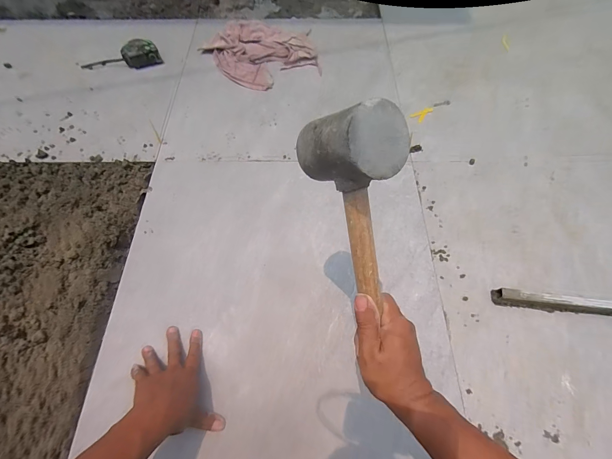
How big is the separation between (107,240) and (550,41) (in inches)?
51.69

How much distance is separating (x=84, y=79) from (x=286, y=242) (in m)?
0.744

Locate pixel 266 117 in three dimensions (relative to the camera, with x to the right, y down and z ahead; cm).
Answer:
(-10.0, -28.3, 77.5)

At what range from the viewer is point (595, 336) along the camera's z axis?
1.695ft

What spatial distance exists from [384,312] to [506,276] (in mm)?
372

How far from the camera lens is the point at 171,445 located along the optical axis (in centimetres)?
45.5

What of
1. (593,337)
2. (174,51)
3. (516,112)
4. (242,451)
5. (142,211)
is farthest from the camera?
(174,51)

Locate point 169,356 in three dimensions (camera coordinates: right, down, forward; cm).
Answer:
(-22.1, 20.6, 49.5)

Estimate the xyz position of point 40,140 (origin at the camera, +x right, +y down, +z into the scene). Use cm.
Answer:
(-63.4, -21.3, 73.1)

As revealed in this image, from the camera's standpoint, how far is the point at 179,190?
26.35 inches

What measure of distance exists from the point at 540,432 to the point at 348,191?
0.493m

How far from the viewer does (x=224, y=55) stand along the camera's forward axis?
2.828 ft

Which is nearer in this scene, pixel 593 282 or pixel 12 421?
pixel 12 421

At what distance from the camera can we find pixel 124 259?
607mm

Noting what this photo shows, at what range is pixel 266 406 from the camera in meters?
0.477

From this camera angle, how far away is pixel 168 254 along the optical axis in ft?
1.983

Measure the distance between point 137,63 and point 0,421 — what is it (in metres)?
0.841

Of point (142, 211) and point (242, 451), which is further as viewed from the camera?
point (142, 211)

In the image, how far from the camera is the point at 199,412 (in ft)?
1.436

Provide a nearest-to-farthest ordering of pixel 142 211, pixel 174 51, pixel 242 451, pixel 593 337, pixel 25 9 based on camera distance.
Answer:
pixel 242 451, pixel 593 337, pixel 142 211, pixel 174 51, pixel 25 9

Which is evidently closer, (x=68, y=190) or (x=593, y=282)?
(x=593, y=282)

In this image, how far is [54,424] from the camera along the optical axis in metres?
0.465

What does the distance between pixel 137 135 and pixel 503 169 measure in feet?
2.790
